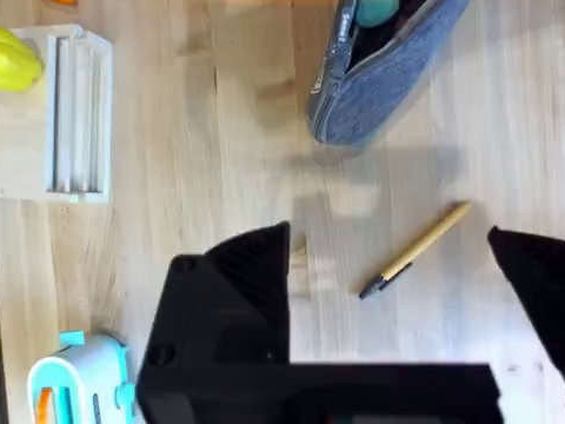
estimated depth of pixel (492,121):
42 centimetres
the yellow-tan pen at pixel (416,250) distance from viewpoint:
43 centimetres
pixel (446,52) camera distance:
43 centimetres
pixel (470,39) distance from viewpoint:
42 centimetres
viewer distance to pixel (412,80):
41 centimetres
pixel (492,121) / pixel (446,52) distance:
8 centimetres
